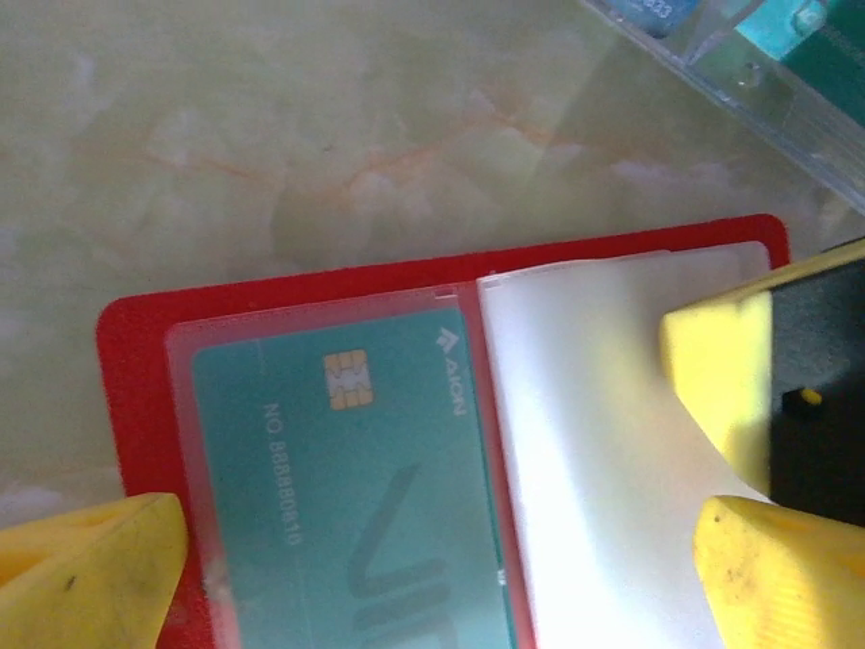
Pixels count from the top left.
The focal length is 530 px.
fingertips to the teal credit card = 0.8 inches
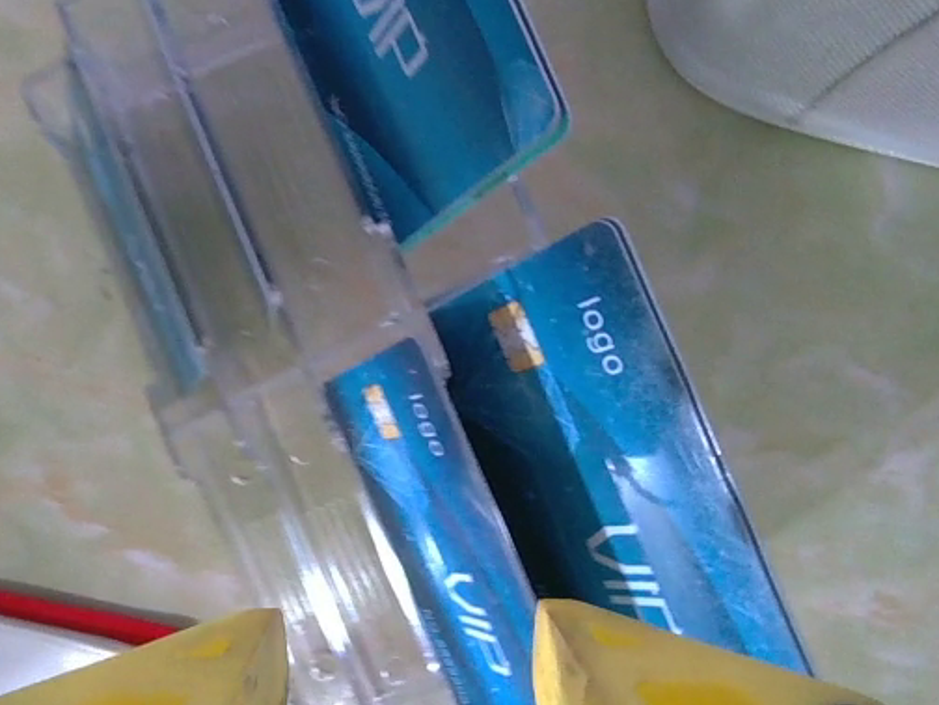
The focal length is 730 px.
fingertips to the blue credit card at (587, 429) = 1.6 inches
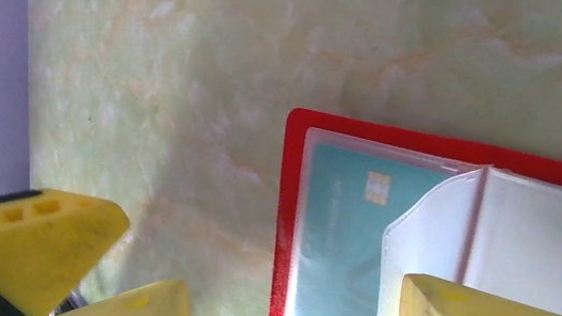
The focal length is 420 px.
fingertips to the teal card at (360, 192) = 2.5 inches
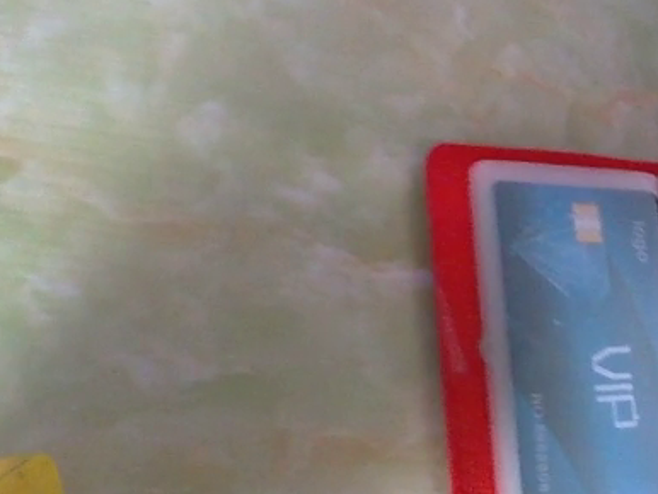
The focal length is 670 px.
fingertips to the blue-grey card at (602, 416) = 3.6 inches
